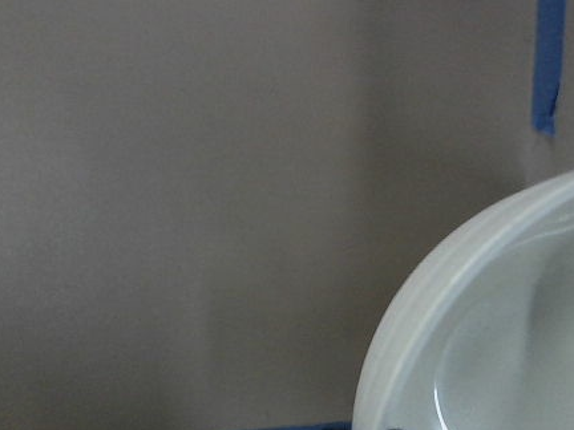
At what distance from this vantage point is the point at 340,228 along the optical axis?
0.192 metres

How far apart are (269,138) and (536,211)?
0.081 metres

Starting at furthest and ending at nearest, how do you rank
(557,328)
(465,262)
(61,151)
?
(557,328)
(61,151)
(465,262)

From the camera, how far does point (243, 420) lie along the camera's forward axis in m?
0.194

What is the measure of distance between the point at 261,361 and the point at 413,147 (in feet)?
0.272

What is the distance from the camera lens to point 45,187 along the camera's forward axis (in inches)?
7.02

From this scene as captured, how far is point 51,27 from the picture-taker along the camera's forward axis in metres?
0.174

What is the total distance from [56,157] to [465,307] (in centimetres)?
13.1

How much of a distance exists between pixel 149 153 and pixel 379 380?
92mm

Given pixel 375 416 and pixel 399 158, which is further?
pixel 399 158

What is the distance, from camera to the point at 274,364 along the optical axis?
194 millimetres

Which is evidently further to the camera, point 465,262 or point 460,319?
point 460,319

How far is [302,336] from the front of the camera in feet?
0.637

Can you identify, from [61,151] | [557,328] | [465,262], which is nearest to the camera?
[465,262]

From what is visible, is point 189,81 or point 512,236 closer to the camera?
point 512,236

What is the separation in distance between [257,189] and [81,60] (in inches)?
2.38

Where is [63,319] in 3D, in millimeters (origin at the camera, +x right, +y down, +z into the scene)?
(-66, 31, 183)

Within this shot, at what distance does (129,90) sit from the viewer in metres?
0.179

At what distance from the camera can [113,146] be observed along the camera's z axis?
180 millimetres

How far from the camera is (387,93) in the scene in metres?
0.190

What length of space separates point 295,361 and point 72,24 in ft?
0.388

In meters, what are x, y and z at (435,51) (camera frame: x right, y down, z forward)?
(0.046, -0.050, 0.191)

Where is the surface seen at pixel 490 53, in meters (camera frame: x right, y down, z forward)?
(0.064, -0.051, 0.193)
